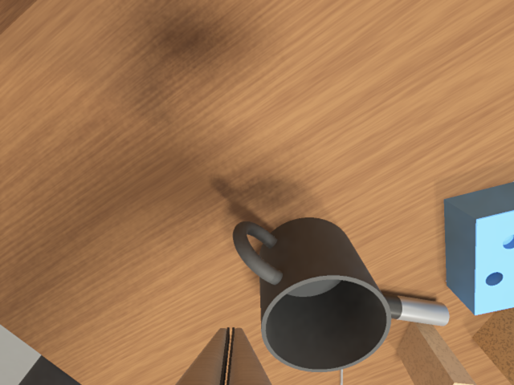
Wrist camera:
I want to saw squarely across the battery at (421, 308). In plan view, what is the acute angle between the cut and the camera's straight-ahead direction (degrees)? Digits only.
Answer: 11
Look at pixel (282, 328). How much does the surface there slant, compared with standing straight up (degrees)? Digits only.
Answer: 0
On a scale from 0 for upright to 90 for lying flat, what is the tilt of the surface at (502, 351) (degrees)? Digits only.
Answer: 0
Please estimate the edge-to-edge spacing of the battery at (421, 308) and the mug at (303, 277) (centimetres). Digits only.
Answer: 2.9
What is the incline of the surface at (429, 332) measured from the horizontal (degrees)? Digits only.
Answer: 90
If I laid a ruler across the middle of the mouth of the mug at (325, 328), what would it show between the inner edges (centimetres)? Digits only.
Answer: 7.8
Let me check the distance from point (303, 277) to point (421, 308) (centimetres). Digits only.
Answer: 15.5
